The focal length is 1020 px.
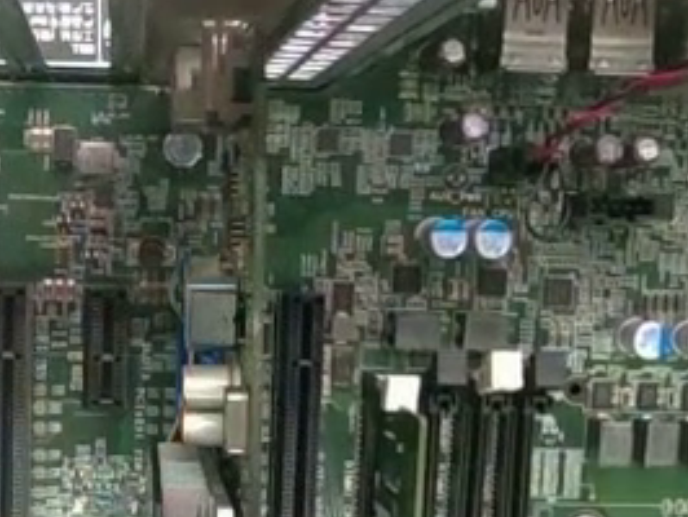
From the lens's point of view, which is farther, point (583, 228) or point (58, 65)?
point (583, 228)

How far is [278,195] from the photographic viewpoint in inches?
8.64

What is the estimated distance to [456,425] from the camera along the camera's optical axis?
0.224 meters

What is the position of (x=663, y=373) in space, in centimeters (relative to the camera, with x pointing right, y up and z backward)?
(6.9, -2.6, -23.9)

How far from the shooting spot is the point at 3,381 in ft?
0.663

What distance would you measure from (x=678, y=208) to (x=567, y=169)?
2.8cm

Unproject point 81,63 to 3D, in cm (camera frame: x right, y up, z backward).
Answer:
(-5.2, 3.9, -19.8)

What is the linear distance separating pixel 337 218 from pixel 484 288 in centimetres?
3.5

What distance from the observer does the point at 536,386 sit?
0.702 ft

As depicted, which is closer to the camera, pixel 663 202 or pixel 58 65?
pixel 58 65

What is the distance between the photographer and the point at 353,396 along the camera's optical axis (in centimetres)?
22.3

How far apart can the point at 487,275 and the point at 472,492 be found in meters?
0.047

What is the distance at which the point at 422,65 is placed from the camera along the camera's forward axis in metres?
0.223

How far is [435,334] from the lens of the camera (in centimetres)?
22.3

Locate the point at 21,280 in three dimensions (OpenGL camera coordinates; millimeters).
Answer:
(-68, -4, -208)

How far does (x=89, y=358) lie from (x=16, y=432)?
0.023m

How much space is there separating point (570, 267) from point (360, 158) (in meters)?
0.052

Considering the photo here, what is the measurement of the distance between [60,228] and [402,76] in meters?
0.079

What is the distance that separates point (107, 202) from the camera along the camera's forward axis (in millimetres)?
211

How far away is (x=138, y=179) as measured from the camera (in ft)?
0.699
